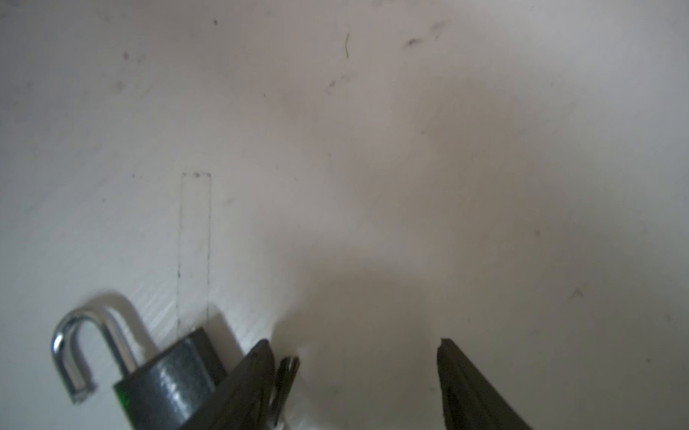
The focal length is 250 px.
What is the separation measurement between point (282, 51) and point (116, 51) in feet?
0.240

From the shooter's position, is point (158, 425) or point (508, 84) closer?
point (158, 425)

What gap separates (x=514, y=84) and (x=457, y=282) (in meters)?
0.092

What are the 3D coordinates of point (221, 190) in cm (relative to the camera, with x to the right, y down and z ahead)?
(-5.2, -1.0, 10.9)

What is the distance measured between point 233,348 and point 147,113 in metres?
0.101

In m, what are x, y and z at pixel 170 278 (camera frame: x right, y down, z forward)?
(-0.070, 0.024, 0.105)

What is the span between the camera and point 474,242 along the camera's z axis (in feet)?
0.349

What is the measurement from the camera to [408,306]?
0.340ft

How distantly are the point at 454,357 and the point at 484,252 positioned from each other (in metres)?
0.043

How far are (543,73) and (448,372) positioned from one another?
134 mm

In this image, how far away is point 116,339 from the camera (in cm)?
10.1

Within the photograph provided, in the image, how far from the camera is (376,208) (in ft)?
0.355

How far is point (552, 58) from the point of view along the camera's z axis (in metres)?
0.116

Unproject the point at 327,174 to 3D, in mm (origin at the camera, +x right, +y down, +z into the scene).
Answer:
(-7, -17, 110)

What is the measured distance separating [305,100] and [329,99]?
0.011 meters

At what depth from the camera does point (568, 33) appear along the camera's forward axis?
11.8 centimetres

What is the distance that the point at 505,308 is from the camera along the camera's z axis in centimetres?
10.3

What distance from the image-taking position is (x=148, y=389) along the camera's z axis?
0.091 metres

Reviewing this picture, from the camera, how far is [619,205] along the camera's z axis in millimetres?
108

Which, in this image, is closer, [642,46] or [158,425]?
[158,425]
